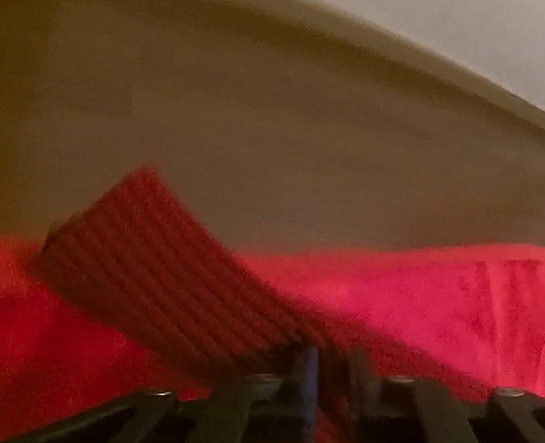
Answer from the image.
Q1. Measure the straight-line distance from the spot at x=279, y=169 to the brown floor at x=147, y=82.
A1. 29 cm

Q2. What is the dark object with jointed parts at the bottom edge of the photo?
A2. It looks like the robot's or hand-held device's gripper.

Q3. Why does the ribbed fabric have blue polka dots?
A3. It has no blue polka dots; the ribbed fabric is plain dark red.

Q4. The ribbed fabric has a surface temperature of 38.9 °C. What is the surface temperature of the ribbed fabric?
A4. 38.9 °C

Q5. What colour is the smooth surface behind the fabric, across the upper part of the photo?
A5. Brown

